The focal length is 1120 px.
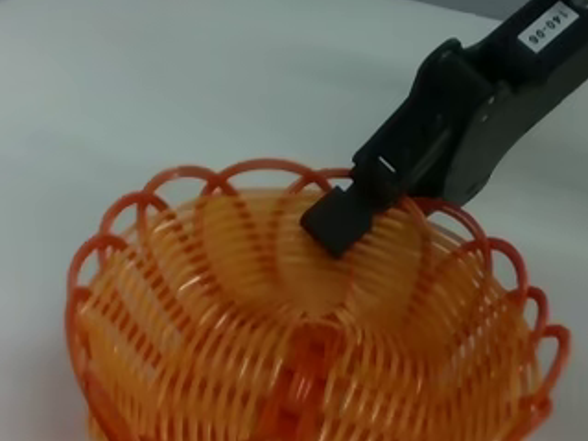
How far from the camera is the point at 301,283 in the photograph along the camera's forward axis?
38.0 centimetres

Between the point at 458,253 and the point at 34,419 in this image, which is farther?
the point at 458,253

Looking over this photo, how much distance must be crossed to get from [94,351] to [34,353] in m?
0.068

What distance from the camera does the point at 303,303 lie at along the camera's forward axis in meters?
0.375

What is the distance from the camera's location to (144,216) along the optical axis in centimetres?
34.3

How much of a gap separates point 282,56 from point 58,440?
1.247 ft

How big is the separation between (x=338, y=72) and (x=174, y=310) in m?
0.327

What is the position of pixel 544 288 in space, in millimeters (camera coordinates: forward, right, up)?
(448, 96, -26)

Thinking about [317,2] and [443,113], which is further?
[317,2]

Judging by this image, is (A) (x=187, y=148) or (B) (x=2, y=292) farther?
(A) (x=187, y=148)

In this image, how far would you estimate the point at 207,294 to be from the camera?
36.1 centimetres

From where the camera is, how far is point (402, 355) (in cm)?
35.8

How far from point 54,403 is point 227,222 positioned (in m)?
0.085

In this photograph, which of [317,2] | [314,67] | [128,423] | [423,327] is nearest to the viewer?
[128,423]

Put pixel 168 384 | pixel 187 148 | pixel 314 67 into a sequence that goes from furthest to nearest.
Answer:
pixel 314 67 → pixel 187 148 → pixel 168 384

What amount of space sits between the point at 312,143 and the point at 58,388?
0.238 m

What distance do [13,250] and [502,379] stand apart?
18.2 centimetres

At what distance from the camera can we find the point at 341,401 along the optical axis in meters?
0.332

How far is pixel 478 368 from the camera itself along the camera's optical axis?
337 millimetres

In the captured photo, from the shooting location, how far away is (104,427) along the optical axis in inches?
10.29

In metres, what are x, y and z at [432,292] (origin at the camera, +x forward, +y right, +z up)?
(0.374, 0.045, -0.024)

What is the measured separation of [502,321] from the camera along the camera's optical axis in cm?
34.3

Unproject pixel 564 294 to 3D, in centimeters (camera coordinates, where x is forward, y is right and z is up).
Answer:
(44.6, 10.4, -2.8)
